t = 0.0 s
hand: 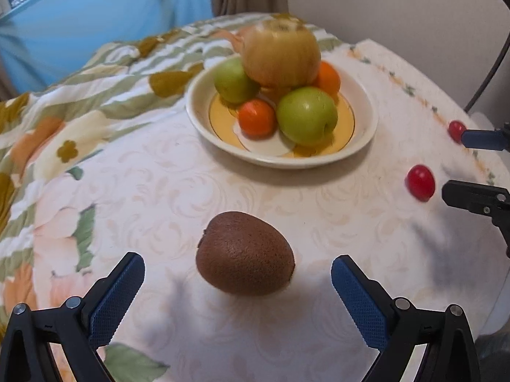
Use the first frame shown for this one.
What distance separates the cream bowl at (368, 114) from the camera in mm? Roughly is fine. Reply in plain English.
That's 195 millimeters.
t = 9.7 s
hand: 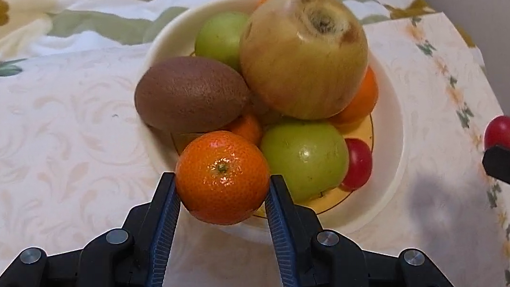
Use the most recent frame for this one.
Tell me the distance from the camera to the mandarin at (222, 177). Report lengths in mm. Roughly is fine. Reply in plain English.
About 102 millimeters.
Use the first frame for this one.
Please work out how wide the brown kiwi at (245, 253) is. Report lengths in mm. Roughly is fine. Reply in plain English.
About 63 millimeters, judging by the image.
